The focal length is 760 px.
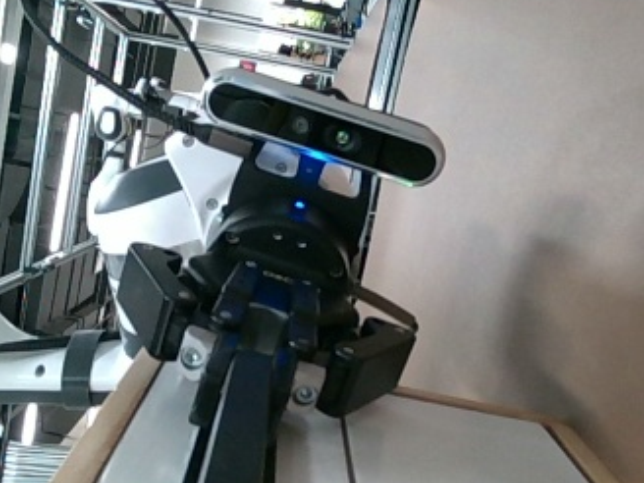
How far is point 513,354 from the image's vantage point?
1.531 ft

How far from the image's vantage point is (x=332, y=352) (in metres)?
0.267

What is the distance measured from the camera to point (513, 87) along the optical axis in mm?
593

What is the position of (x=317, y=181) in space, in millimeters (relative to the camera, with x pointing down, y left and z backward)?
(-25, 3, -325)

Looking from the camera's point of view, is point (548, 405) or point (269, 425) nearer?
point (269, 425)

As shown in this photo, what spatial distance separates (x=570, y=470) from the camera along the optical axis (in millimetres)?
300

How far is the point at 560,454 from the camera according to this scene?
314mm

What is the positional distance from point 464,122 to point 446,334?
21.7 centimetres

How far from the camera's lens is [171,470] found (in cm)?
21.2

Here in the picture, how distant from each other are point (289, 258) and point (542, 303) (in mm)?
201

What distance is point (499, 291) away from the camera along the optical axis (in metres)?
0.520

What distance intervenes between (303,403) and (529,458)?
10.3cm

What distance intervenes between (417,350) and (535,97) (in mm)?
276

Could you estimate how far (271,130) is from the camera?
0.312m

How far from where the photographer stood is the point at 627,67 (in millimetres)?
397

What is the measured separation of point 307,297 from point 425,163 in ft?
0.296

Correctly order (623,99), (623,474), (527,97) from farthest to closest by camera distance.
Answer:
(527,97) → (623,99) → (623,474)

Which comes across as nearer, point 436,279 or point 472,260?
point 472,260

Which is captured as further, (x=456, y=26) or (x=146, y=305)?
(x=456, y=26)

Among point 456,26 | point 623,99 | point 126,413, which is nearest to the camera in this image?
point 126,413

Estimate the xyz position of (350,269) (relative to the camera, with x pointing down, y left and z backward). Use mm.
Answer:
(12, -11, -314)

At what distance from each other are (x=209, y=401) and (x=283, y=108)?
0.447 feet

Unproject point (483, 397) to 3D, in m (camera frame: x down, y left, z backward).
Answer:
(0.102, -0.105, -0.497)
